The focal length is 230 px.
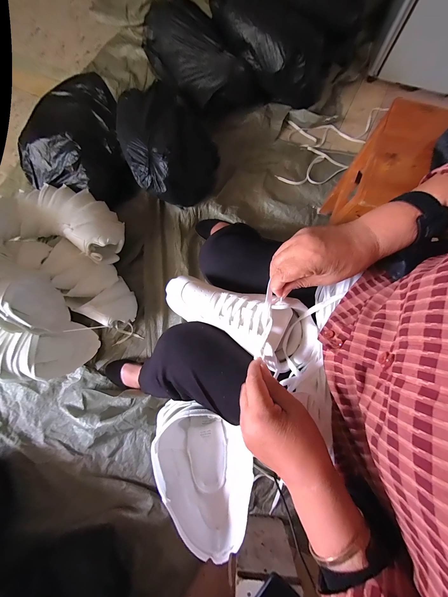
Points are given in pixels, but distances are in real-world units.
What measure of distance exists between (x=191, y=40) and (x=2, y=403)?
1443mm

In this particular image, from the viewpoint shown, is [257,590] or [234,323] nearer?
[234,323]

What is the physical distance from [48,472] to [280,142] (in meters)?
1.457

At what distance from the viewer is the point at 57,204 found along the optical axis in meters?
0.746

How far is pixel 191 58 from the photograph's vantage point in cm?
86.7

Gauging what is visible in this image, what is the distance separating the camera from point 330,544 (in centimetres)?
20.8

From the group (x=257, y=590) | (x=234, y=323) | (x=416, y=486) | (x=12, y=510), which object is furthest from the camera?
(x=12, y=510)

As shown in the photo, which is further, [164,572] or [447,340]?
[164,572]

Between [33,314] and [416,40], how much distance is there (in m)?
1.993

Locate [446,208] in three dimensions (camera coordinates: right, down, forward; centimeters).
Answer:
(24.7, -10.0, 25.4)

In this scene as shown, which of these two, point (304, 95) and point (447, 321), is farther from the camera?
point (304, 95)

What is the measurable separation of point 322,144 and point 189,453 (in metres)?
1.212

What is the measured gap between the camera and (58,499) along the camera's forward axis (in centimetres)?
70.7

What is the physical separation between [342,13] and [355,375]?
1.539 m

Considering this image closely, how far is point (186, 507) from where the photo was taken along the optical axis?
39.1cm

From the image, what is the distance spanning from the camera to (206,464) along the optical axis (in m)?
0.448

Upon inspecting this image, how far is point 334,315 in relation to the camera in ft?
1.022

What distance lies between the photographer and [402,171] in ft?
1.415

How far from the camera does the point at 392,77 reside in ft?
4.007

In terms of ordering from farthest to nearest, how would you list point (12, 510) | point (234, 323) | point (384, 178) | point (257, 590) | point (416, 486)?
point (12, 510)
point (257, 590)
point (384, 178)
point (234, 323)
point (416, 486)

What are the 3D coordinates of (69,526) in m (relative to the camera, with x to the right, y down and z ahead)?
(-0.469, 0.691, 0.691)

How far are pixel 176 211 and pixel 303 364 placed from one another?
74.6 cm

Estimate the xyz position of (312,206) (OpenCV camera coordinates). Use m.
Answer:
(0.360, -0.375, 0.927)
